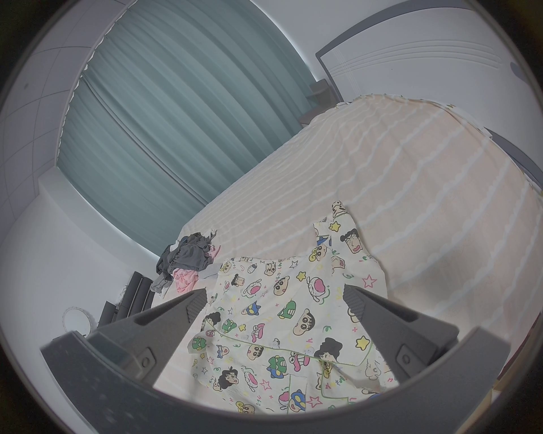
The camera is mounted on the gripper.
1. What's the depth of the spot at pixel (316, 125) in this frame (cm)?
Approx. 87 cm
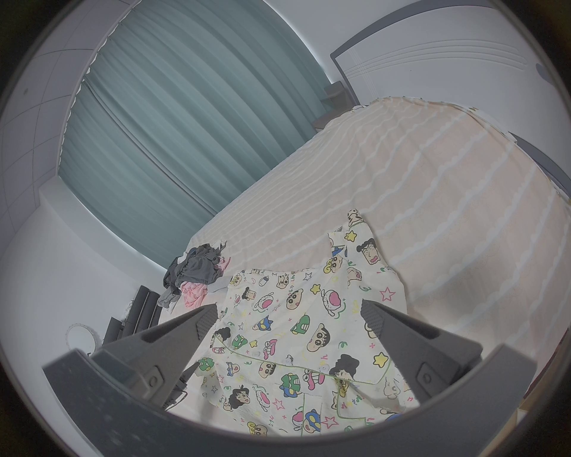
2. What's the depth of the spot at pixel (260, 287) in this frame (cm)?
Approx. 43 cm
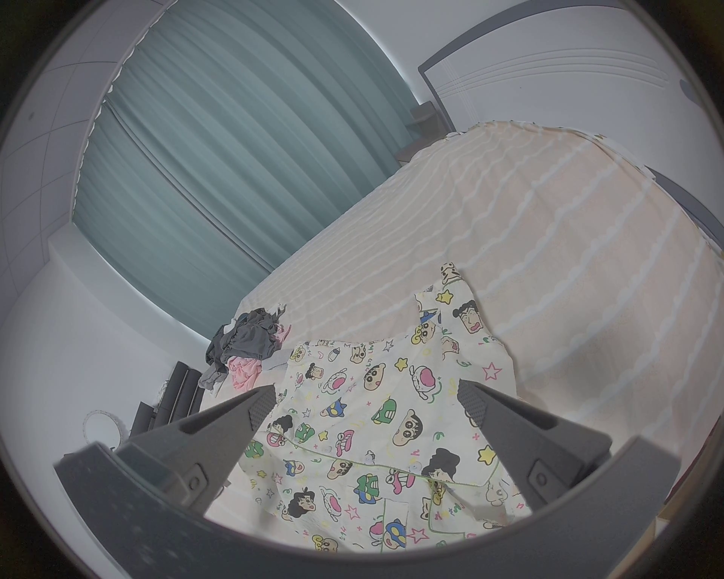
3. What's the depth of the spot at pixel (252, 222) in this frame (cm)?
Approx. 138 cm
